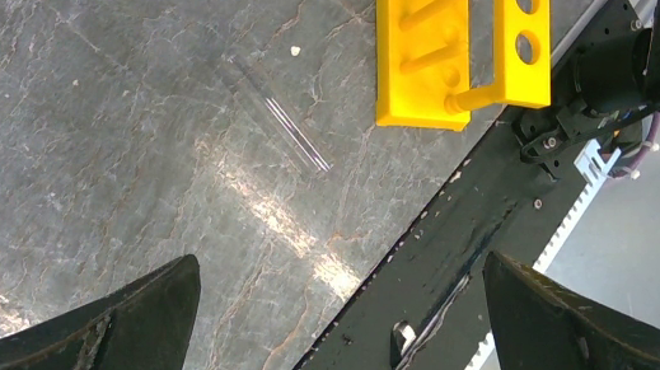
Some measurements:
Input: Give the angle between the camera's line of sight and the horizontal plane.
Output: 65°
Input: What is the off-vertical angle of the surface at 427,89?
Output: 89°
